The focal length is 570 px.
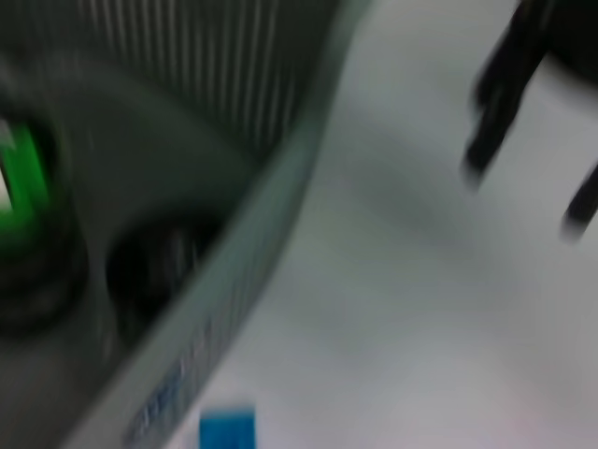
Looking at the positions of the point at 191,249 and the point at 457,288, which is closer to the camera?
the point at 191,249

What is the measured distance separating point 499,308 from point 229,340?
0.615 feet

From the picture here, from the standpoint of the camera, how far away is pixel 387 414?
348 mm

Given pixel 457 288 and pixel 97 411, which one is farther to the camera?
pixel 457 288

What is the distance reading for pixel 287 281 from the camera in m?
0.38

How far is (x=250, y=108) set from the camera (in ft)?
1.24

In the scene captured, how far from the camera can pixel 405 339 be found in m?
0.37

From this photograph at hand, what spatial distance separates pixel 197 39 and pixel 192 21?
0.01 meters

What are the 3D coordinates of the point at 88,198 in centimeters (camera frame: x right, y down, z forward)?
(-13.7, -2.0, 38.3)

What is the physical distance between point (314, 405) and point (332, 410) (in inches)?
0.44

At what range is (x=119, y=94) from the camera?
42.1cm

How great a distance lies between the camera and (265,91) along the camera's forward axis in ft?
1.18

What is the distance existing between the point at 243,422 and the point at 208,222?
11.7cm

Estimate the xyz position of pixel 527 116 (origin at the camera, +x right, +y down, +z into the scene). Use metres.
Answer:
(0.194, -0.093, 0.476)

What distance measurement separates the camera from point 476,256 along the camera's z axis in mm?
409

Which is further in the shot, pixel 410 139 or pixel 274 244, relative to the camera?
pixel 410 139

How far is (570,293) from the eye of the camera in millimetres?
406

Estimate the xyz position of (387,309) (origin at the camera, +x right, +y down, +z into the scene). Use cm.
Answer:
(6.3, 5.4, 38.0)

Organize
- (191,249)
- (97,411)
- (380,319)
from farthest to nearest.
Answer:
(380,319) > (191,249) > (97,411)

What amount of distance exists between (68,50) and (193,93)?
0.332 ft

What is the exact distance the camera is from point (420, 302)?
38.6 cm

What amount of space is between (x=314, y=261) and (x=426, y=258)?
81mm

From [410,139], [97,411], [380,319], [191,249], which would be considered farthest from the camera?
[410,139]
